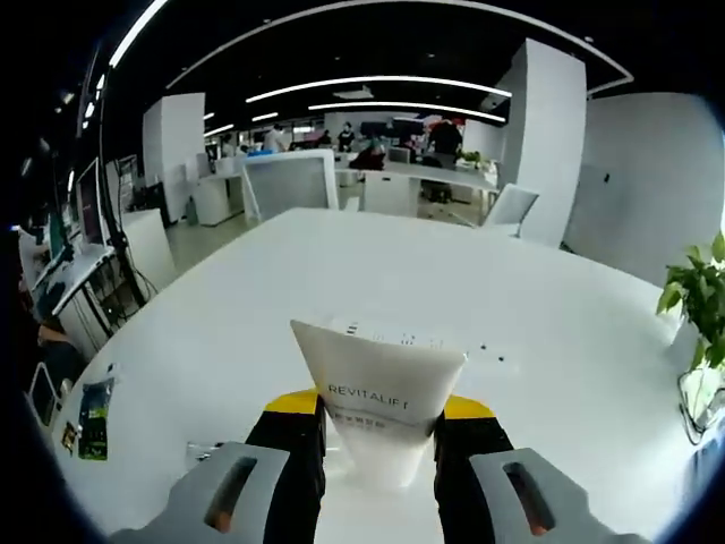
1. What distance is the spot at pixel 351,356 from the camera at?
0.08 metres.
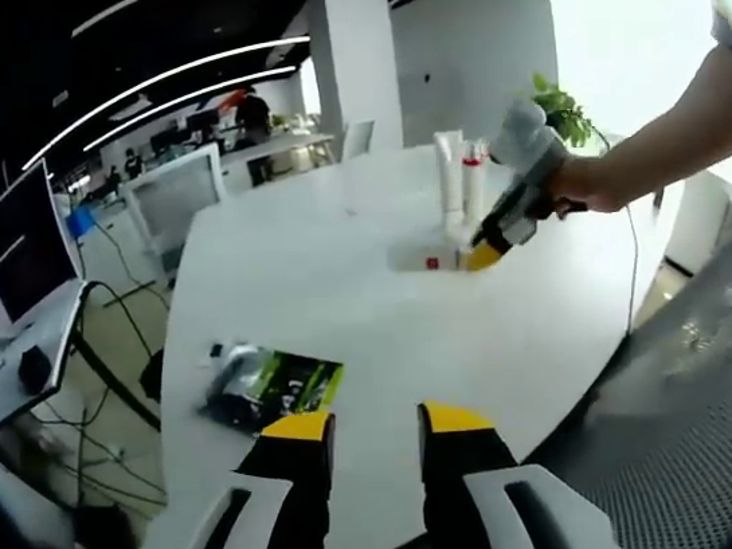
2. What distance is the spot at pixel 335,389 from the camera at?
0.28 metres.
